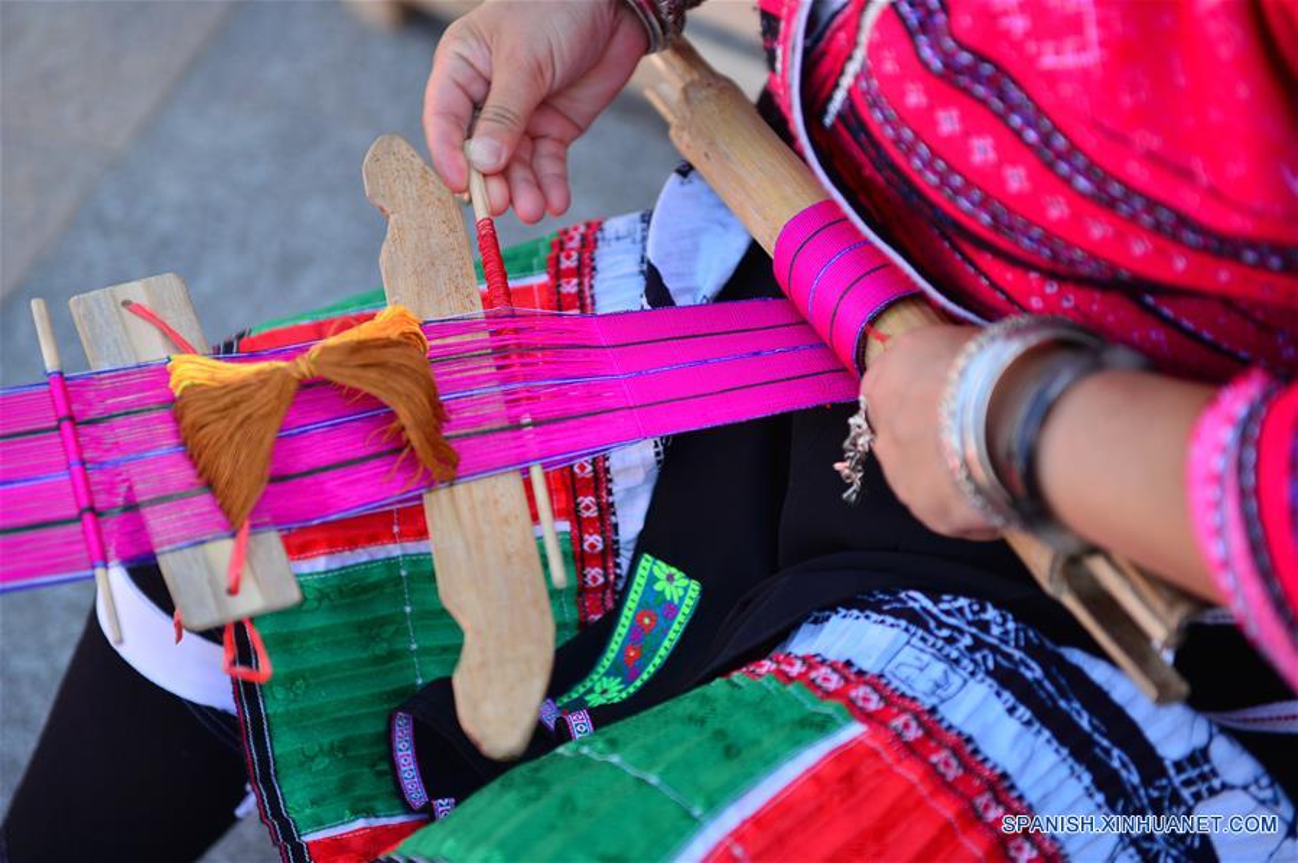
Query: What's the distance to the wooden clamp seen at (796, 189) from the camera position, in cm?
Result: 100 centimetres.
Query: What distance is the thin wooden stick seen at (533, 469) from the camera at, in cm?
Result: 92 centimetres.
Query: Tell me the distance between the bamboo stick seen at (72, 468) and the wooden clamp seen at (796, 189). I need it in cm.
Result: 43 centimetres.
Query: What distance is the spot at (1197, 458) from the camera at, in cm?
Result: 73 centimetres.
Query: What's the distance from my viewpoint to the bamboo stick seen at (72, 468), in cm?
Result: 88 centimetres.
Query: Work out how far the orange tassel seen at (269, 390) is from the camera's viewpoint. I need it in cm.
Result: 88 centimetres.
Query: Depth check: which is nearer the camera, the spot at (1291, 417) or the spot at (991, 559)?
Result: The spot at (1291, 417).
